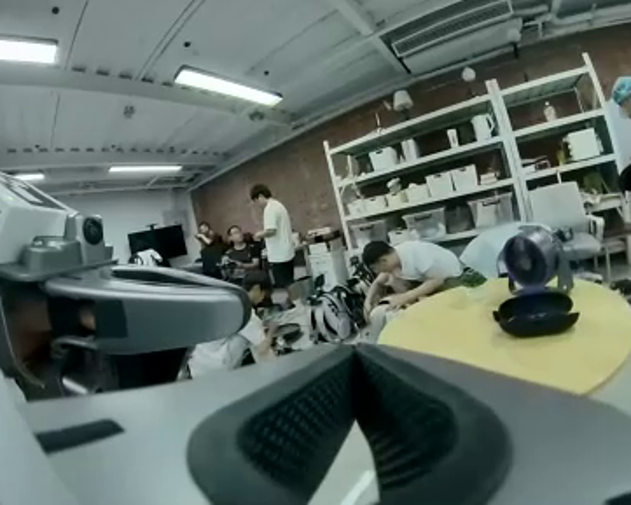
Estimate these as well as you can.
> Which is closest to the camera between point (201, 154) and point (376, 208)?
point (376, 208)
> Distance from point (201, 154) to point (462, 58)? (in feet) Digits only.
15.6
> Depth estimate for point (432, 58), please. (in feet) Digits only.
7.3
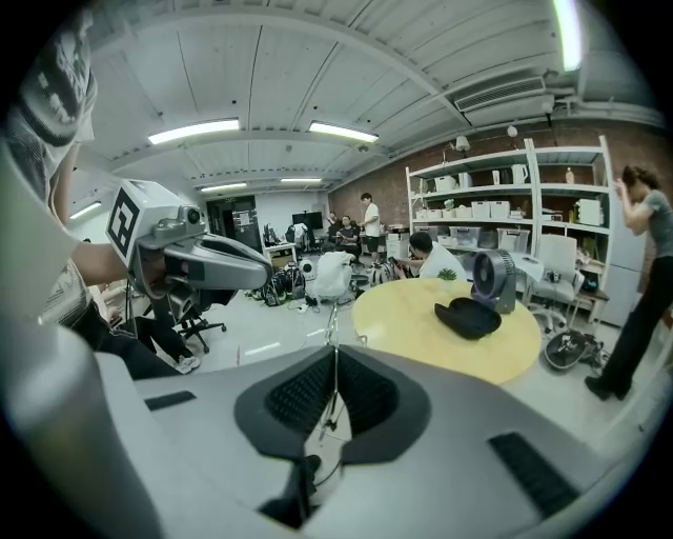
> Which is closest to the camera between point (223, 223) and point (252, 163)?
point (252, 163)
> Distance from point (244, 237) to point (264, 347)? (in feet) Digits only.
17.9
> Depth estimate for point (462, 191), please. (in feet) Digits only.
5.8
